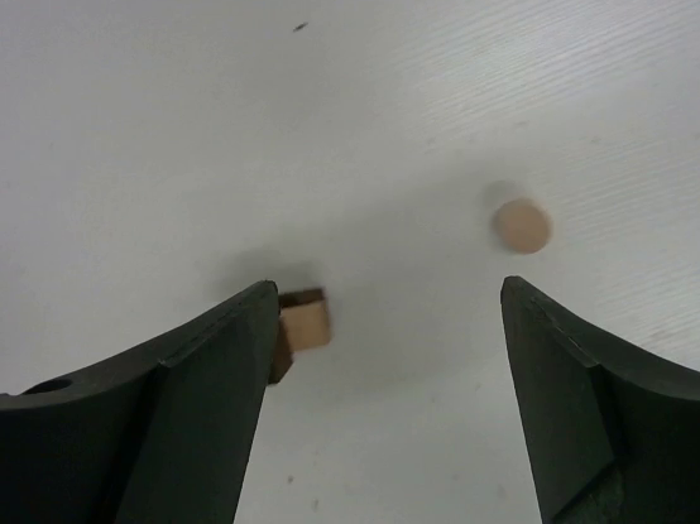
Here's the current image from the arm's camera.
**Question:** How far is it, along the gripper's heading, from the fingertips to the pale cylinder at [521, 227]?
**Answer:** 4.1 inches

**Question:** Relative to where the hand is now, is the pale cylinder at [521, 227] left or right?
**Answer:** right

